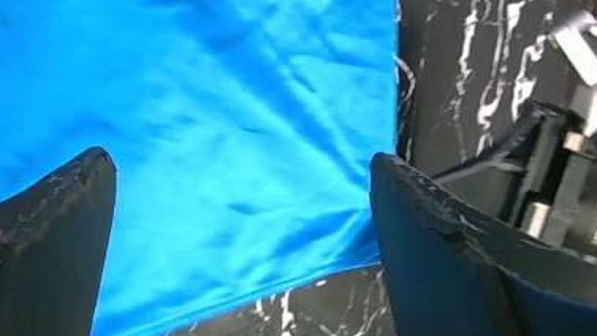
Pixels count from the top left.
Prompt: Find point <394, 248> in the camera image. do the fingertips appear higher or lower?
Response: Higher.

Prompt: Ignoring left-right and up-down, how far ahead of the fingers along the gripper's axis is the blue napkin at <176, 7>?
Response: 0.146 meters.

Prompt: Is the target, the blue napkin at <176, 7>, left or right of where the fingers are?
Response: Left.

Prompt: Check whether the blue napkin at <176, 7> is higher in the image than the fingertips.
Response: Yes.

